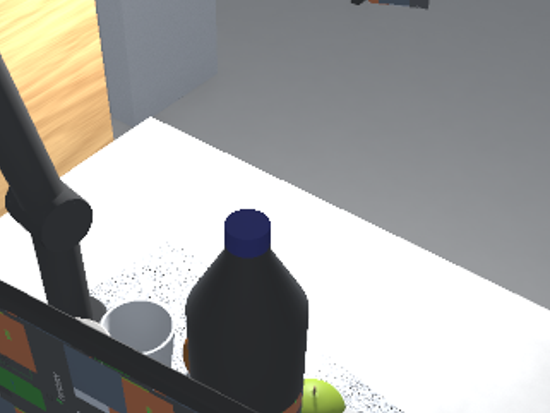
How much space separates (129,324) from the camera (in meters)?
0.81

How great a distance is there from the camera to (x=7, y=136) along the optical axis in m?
0.65

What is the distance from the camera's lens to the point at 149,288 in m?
0.92

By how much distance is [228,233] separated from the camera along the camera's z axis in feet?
1.75

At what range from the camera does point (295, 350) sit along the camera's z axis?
57.9 centimetres
